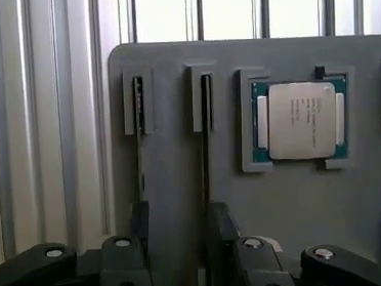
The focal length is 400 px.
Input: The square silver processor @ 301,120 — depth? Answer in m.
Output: 0.231 metres
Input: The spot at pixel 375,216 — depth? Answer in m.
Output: 0.260 metres
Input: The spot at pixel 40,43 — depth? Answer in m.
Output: 0.227 metres
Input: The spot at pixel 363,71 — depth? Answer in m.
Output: 0.247 metres
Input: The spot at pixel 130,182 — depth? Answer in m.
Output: 0.241 metres
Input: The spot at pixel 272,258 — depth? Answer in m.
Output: 0.111 metres
